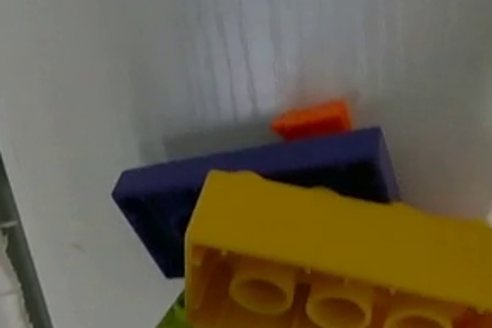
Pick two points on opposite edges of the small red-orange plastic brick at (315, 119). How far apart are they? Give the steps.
Actual size ≈ 1.8 cm
Endpoints: (271, 127), (348, 114)
Size in the image = sqrt((348 - 271)^2 + (127 - 114)^2) = 78 px
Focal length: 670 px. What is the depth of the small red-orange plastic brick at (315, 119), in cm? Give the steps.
Distance = focal length * actual size / size in the image = 670 * 1.8 / 78 = 15.5 cm
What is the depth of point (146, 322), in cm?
20.2
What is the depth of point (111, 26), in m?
0.16
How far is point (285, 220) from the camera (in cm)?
13.0
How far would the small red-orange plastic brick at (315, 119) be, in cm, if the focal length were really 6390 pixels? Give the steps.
Distance = focal length * actual size / size in the image = 6390 * 1.8 / 78 = 147.5 cm
